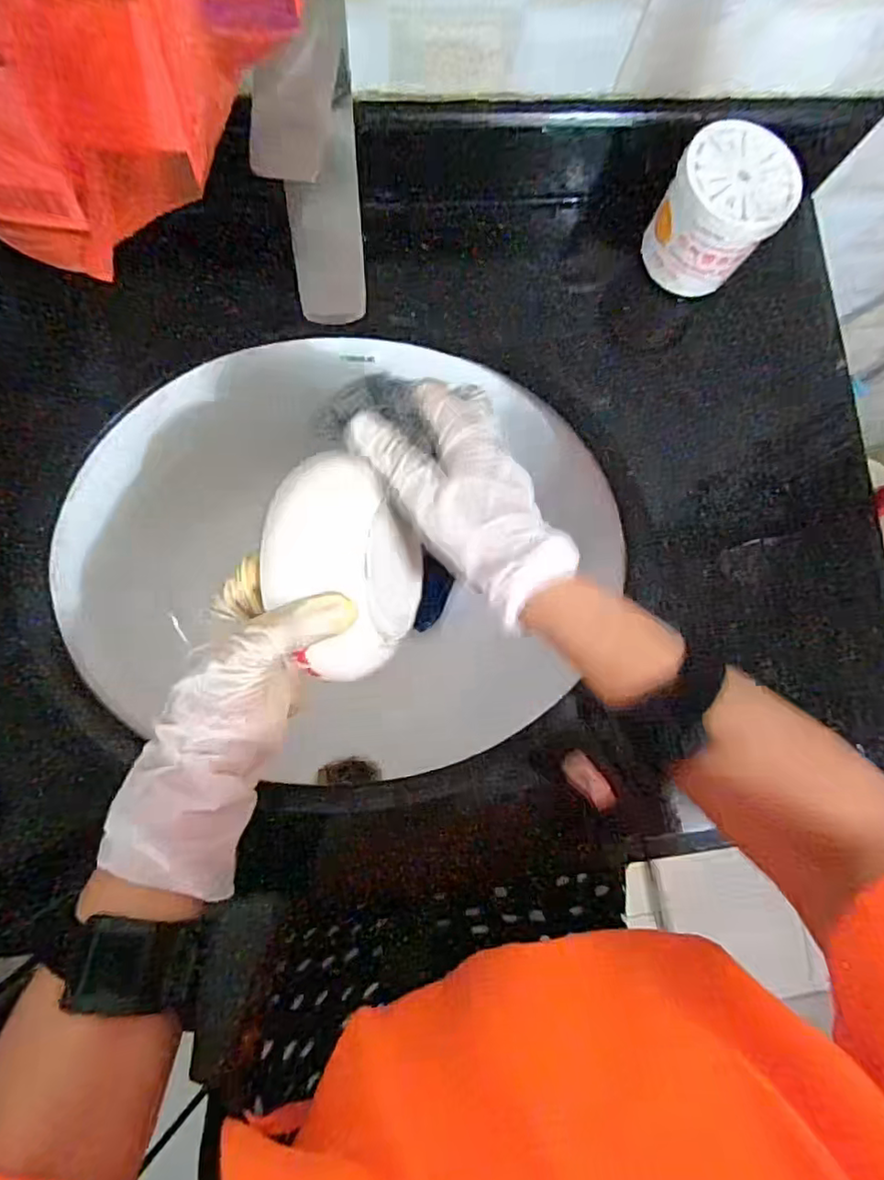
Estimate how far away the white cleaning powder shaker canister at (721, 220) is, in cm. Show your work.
Endpoints: (771, 131), (660, 288)
Actual size ~ 13.4 cm
Size in the image = sqrt((771 - 660)**2 + (288 - 131)**2) = 192 px
Focal length ~ 600 px
Depth = focal length * actual size / size in the image = 600 * 13.4 / 192 = 41.9 cm
